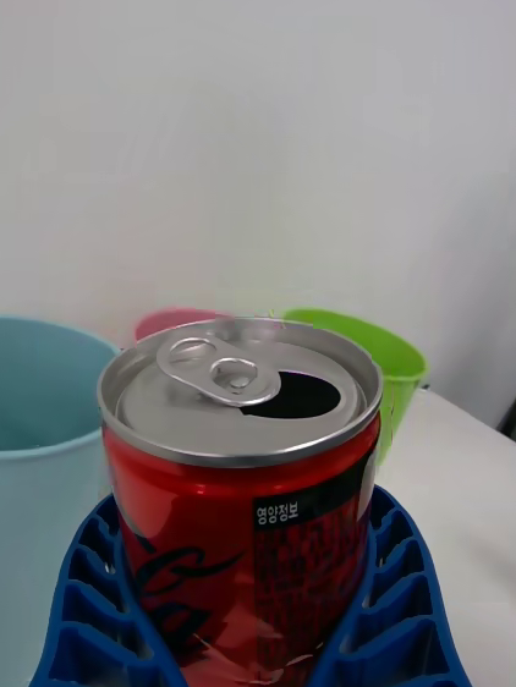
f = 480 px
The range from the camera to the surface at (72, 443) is 25.7 centimeters.
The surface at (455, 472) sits 76.7 centimeters from the camera.
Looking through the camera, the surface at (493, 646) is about 48.4 centimeters away.
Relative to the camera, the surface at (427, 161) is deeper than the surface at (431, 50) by 9.4 centimeters.
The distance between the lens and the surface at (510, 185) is 85.4 centimeters.
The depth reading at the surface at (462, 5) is 58.8 centimeters.
